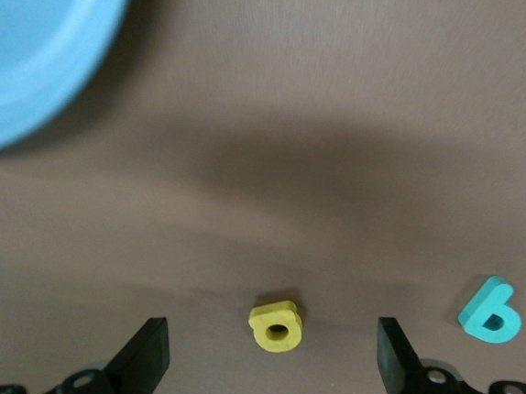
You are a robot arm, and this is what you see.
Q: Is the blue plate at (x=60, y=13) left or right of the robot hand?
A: left
